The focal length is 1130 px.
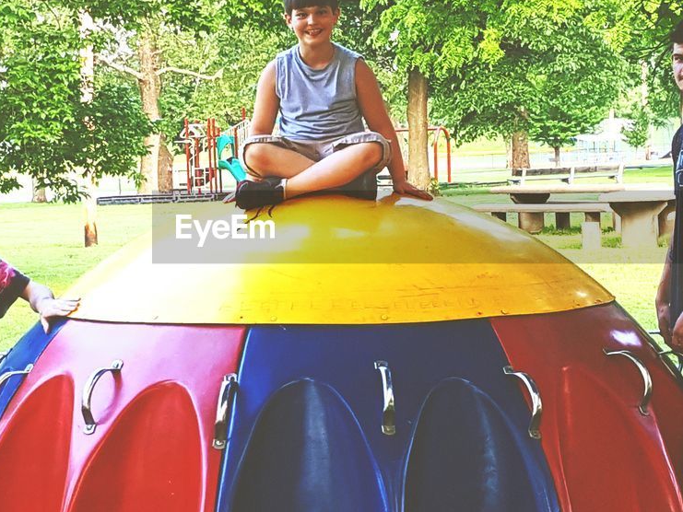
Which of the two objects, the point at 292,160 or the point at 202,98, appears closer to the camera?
the point at 292,160

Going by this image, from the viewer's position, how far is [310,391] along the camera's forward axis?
329 cm

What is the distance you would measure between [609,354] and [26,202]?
2039 inches

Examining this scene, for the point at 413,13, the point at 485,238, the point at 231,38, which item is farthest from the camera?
the point at 231,38

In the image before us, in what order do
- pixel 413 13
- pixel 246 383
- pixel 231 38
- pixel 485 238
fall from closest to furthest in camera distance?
pixel 246 383 → pixel 485 238 → pixel 413 13 → pixel 231 38

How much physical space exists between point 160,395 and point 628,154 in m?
75.0

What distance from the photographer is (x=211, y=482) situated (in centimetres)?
322

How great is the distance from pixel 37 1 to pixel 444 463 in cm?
1553

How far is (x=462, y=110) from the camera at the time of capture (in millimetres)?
31912

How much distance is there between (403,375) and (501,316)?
425 mm

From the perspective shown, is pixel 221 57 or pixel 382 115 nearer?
pixel 382 115

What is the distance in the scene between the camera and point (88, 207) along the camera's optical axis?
2205 cm

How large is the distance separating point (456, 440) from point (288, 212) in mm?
1009

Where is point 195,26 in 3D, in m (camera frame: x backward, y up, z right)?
(-16.94, 3.46, -2.19)

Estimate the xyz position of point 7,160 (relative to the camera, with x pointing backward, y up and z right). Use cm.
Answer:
(-1575, 133, -466)

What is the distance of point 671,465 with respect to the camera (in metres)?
3.71

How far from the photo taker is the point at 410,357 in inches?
132

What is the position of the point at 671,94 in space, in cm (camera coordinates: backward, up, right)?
(-2956, 422, 860)

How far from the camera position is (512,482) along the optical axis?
338cm

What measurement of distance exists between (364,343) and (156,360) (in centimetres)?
64

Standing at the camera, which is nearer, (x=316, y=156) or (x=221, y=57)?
(x=316, y=156)

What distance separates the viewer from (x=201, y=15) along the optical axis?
55.9ft

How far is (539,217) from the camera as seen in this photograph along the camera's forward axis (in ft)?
66.4
